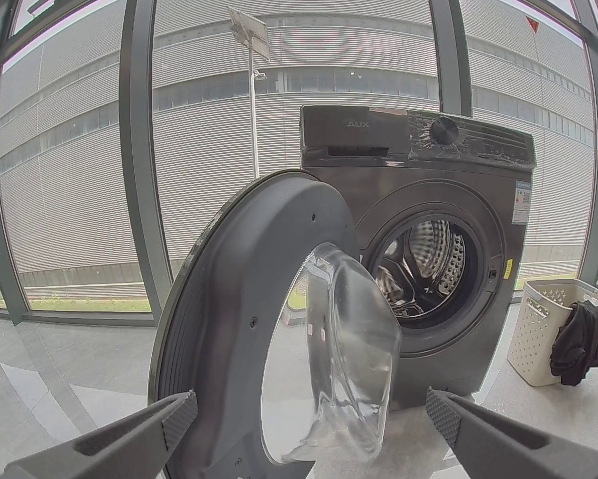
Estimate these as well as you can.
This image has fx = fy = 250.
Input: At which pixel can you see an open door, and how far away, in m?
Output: x=250, y=352, 0.16 m
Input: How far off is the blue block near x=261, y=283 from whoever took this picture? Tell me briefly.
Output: I can't spot any blue block.
